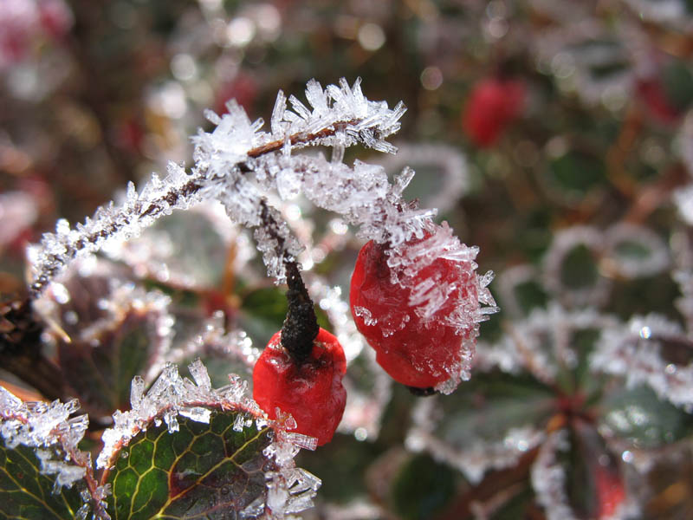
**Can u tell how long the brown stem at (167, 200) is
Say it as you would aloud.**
two centimetres

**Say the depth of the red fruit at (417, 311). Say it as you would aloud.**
five centimetres

